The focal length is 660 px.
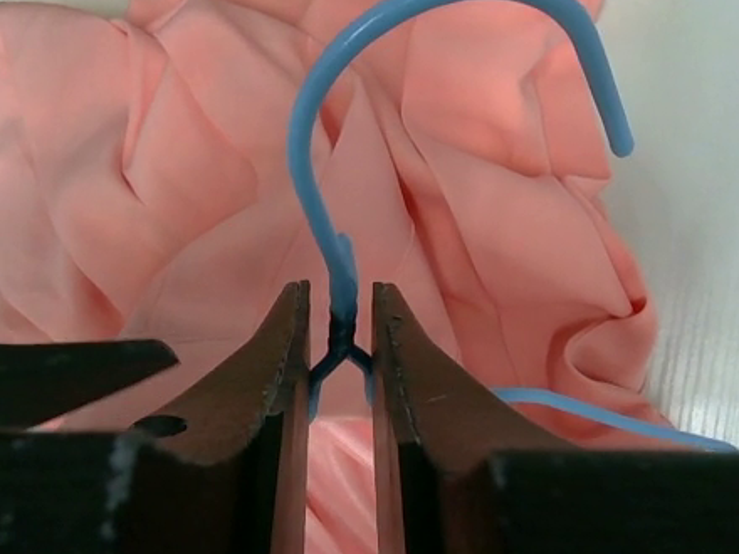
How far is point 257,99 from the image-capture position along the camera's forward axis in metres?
0.283

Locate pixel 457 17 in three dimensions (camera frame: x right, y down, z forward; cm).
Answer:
(3.8, -11.3, 28.8)

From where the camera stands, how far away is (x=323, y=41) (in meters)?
0.314

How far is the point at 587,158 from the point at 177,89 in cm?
19.1

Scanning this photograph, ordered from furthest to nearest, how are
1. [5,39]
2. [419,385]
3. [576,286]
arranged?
[5,39] → [576,286] → [419,385]

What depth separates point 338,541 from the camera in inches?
12.45

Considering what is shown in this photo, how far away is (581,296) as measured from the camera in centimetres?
27.8

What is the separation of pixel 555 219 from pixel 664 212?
69 millimetres

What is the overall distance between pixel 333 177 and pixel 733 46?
0.635 feet

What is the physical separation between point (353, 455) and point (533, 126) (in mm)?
175

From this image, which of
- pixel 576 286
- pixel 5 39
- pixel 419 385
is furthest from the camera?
pixel 5 39

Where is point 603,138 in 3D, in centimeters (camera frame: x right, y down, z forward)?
(11.0, -6.5, 31.3)

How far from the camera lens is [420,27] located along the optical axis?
0.292 m

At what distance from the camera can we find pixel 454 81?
29.4 cm

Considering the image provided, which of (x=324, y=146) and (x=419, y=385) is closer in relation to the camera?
(x=419, y=385)

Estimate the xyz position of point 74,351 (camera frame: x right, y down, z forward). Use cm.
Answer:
(-7.8, 2.0, 17.0)

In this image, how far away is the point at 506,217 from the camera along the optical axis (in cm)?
27.1

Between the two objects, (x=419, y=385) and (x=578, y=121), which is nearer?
(x=419, y=385)

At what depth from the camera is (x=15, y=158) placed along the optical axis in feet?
1.125

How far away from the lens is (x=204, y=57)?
11.22 inches

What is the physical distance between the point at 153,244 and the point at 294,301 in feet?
0.599

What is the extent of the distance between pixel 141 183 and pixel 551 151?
0.189m

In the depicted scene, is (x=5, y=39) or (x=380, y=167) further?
(x=5, y=39)
